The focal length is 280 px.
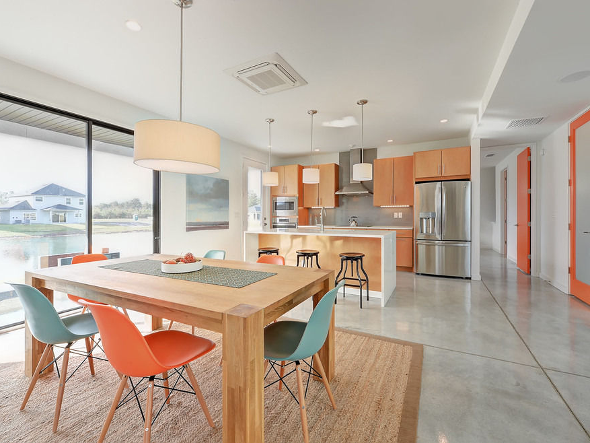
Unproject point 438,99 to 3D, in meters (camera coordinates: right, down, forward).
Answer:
(1.89, -1.61, 3.64)

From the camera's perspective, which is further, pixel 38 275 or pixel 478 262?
pixel 478 262

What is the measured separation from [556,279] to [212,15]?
5707 millimetres

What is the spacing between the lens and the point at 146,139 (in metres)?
1.67

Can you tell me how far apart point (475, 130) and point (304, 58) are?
324 centimetres

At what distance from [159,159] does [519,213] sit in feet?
22.1

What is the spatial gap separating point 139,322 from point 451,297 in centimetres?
393

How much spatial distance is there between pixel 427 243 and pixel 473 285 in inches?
41.8

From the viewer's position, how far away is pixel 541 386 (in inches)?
72.1

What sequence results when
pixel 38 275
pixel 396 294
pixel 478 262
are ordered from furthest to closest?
pixel 478 262, pixel 396 294, pixel 38 275

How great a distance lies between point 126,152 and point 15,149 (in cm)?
117

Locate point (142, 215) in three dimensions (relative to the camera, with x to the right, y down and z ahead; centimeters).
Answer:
(-222, -9, 410)

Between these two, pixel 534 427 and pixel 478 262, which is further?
pixel 478 262

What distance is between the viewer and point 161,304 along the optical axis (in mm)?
1367

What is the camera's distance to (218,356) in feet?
7.54

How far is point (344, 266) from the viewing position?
13.9ft

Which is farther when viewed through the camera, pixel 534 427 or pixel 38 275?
pixel 38 275

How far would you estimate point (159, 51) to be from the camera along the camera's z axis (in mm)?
2591

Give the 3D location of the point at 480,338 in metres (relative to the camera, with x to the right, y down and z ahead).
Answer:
(1.72, 1.08, 2.55)

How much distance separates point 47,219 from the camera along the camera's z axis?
313 centimetres

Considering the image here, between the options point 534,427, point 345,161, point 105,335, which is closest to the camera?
point 105,335

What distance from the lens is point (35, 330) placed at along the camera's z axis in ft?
5.30

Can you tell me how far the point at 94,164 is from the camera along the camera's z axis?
3.55 meters
